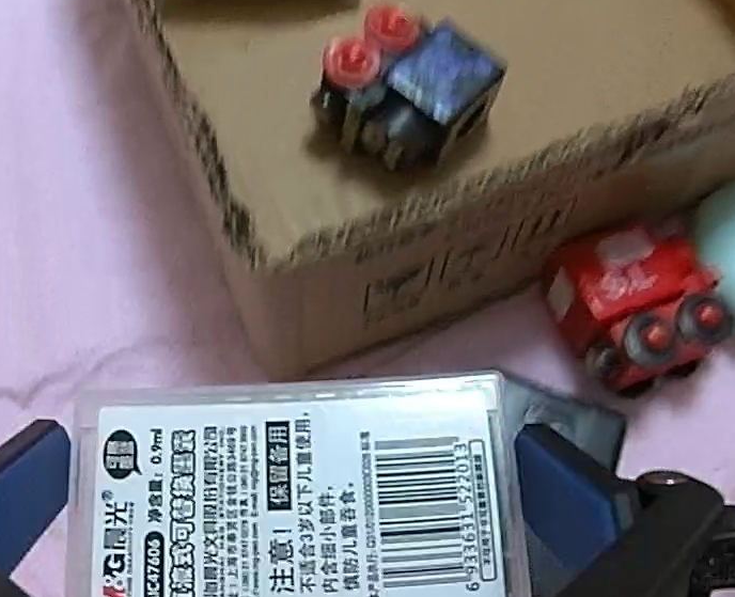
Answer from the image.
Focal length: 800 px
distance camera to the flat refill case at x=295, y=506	12.9 centimeters
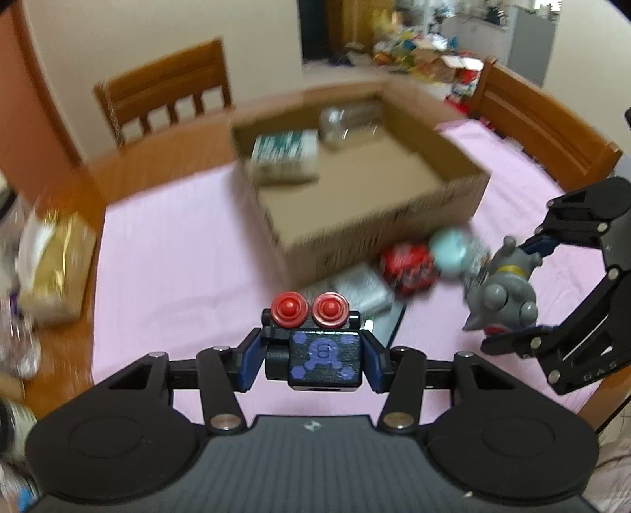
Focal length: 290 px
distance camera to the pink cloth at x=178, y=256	32.3 centimeters
